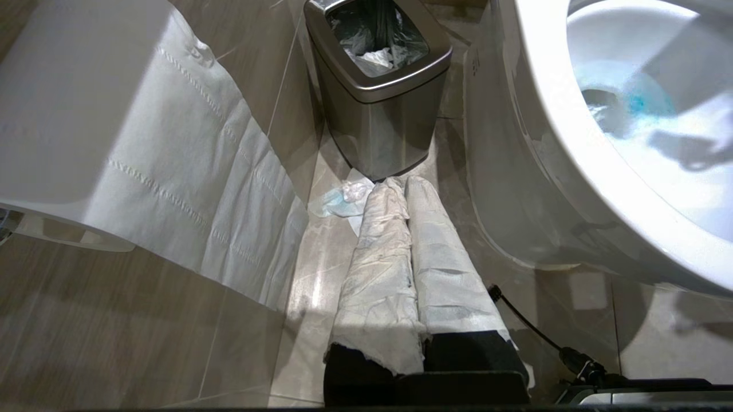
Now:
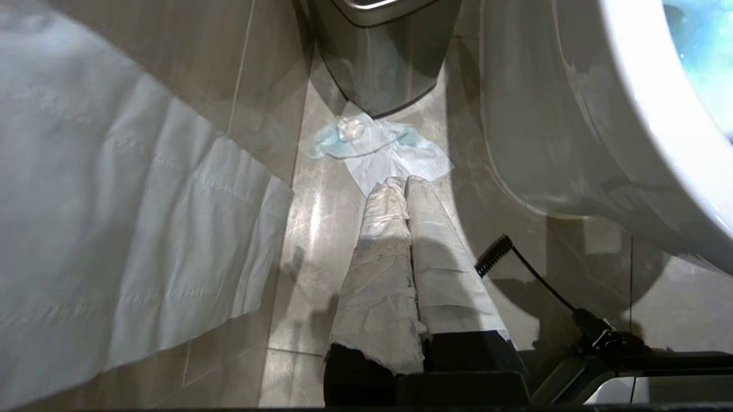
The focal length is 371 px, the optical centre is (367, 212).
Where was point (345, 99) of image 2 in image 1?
[349, 167]
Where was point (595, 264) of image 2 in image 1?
[580, 312]
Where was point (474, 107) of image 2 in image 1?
[461, 174]
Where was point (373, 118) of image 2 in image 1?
[374, 182]
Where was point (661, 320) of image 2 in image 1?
[650, 367]
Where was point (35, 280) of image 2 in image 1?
[185, 191]
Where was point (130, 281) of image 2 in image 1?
[216, 222]
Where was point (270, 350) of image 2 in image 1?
[272, 396]
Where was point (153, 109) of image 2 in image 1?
[242, 118]
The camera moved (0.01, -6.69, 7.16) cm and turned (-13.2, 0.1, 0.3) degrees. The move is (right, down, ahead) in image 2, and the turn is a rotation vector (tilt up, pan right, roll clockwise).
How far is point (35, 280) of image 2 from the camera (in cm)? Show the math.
Same point in image 1: (185, 191)
Lens distortion: small
Corrected for the turn = (185, 191) rotated by (13.2, -0.1, -0.3) degrees = (176, 103)
Shift in y = 103 − 280 = -177 px
Pixels from centre = 103 − 212 = -109 px
Depth = (focal length × move down − pixels from centre × move ahead) ÷ shift = (371 × (-6.69) − (-109) × 7.16) ÷ (-177) = (-2481.99 − (-780.44)) ÷ (-177) = -1701.55 ÷ (-177) = 9.6 cm
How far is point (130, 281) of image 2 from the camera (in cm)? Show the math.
Same point in image 1: (216, 222)
Lens distortion: small
Corrected for the turn = (216, 222) rotated by (13.2, -0.1, -0.3) degrees = (212, 136)
Shift in y = 136 − 281 = -145 px
Pixels from centre = 136 − 212 = -76 px
Depth = (focal length × move down − pixels from centre × move ahead) ÷ shift = (371 × (-6.69) − (-76) × 7.16) ÷ (-145) = (-2481.99 − (-544.16)) ÷ (-145) = -1937.83 ÷ (-145) = 13.4 cm
